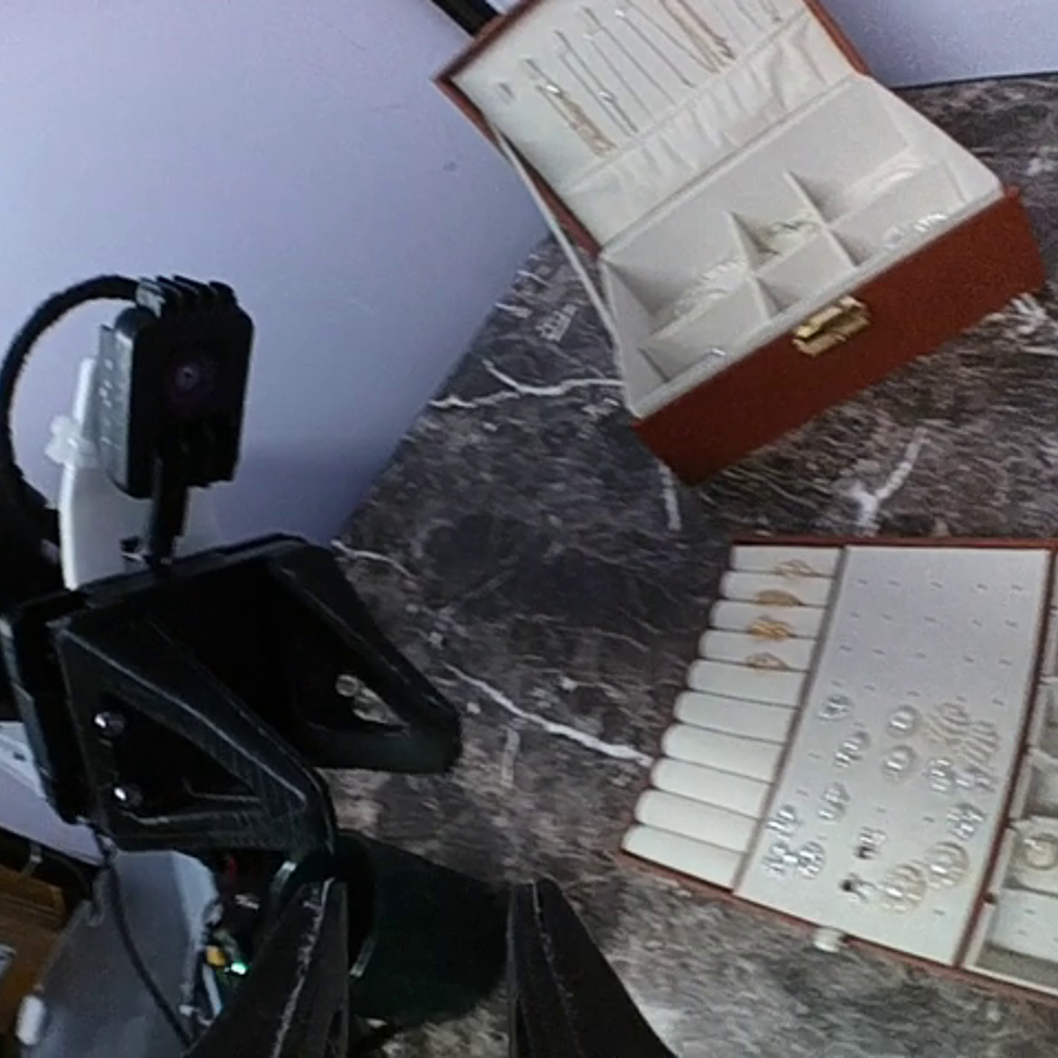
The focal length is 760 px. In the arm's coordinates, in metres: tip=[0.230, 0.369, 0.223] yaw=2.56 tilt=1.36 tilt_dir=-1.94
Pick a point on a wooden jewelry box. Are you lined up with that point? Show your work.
Wooden jewelry box: pixel (902, 765)
Spot straight below the gripper: (866, 1000)
Offset right in the image ≈ 0.042 m
Offset up in the image ≈ 0.069 m
Image right, in the arm's axes = (cos(yaw), sin(yaw)) = (cos(2.56), sin(2.56)) = (-0.836, 0.549)
Image up, in the arm's axes = (-sin(yaw), cos(yaw)) = (-0.549, -0.836)
Move = offset right × image right + offset up × image up = 0.042 × (-0.836, 0.549) + 0.069 × (-0.549, -0.836) = (-0.073, -0.035) m
Target = tip + move = (0.230, 0.369) + (-0.073, -0.035) = (0.157, 0.334) m
Distance to move = √((-0.073)² + (-0.035)²) = 0.081 m
Lined up (within 0.02 m)? 0.081 ≥ 0.02, so no
